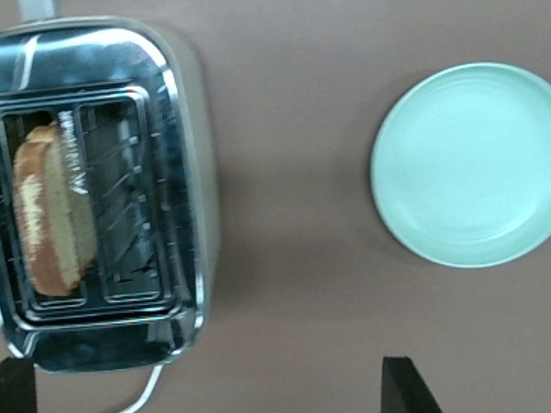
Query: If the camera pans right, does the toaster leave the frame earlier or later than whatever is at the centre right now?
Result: Earlier
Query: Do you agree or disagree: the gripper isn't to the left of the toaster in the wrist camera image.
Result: Agree
